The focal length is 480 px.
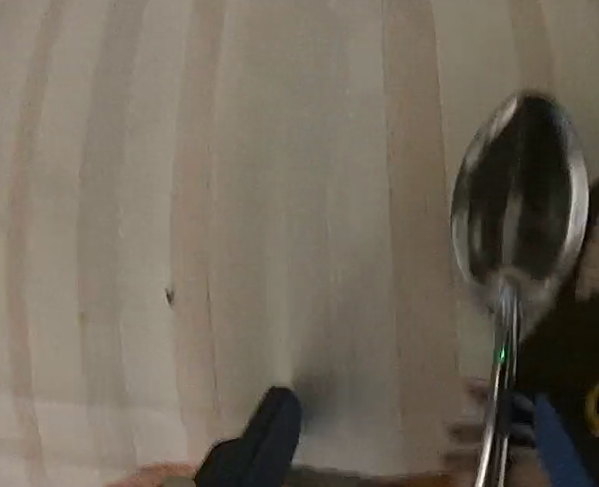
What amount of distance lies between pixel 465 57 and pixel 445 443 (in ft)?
0.31

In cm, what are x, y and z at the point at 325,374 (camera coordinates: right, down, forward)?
(0.5, 3.0, 10.8)

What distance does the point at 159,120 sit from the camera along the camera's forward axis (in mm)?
126

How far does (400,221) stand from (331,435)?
5.3 cm

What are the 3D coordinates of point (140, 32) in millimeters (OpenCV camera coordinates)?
(-52, -63, 132)

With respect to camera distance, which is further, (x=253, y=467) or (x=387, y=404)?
(x=387, y=404)

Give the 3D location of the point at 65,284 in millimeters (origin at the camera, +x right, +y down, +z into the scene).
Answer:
(-69, 11, 127)

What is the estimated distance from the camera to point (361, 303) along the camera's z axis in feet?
0.35

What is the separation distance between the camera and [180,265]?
0.390 ft

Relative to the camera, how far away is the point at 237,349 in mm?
113

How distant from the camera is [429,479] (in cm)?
10.1

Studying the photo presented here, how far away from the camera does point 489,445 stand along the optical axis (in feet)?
0.32

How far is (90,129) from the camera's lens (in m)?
0.13

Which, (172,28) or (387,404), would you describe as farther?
(172,28)

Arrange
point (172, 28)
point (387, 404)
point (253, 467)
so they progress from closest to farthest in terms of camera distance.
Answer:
point (253, 467) → point (387, 404) → point (172, 28)

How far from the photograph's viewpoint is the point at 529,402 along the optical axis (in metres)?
0.10

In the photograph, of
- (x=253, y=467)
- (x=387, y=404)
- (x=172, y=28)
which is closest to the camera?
(x=253, y=467)

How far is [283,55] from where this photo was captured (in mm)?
120

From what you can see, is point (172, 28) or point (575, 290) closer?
point (575, 290)

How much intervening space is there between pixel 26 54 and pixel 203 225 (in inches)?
4.10

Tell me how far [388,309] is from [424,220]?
0.072 ft

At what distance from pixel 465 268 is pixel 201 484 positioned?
0.238 ft

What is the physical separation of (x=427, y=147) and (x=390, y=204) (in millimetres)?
16
